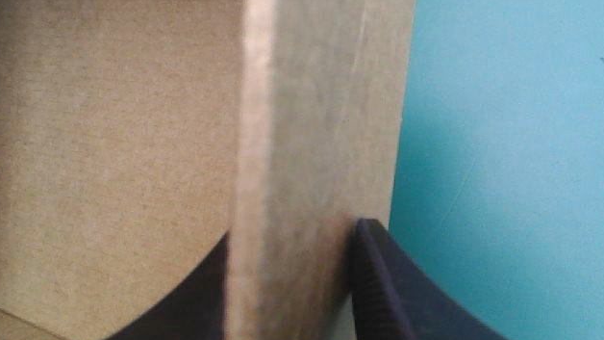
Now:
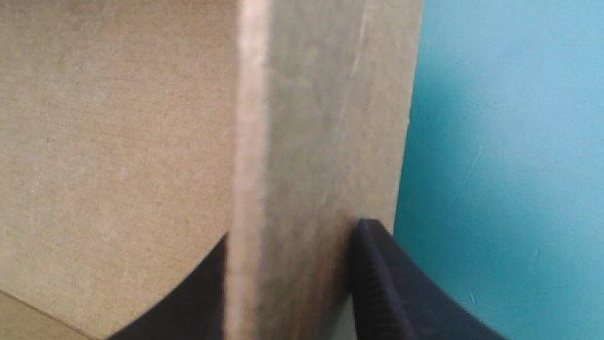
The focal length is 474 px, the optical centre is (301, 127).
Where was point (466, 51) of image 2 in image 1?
[454, 92]
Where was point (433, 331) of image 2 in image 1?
on the gripper
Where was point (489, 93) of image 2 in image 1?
[473, 132]
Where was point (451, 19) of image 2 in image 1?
[441, 62]
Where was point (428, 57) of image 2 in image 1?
[419, 95]
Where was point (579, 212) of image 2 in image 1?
[551, 245]
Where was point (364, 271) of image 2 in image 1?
on the gripper
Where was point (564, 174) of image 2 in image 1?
[538, 210]
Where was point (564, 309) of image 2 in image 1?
[534, 336]
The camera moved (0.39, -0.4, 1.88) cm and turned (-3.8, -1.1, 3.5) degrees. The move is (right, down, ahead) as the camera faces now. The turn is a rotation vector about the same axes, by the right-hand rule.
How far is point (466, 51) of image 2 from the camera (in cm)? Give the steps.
Match in image 1: (454, 92)
Lens distortion: small
Without the rotation = (454, 92) rotated by (3.8, 1.1, -3.5) degrees = (462, 50)
Parallax in x = 462 - 466 = -4 px, too small to triangulate
Depth by eye ≈ 24.8 cm
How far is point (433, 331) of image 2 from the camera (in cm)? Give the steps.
Match in image 1: it moves with the camera, so can't triangulate
Depth by eye ≈ 7.2 cm
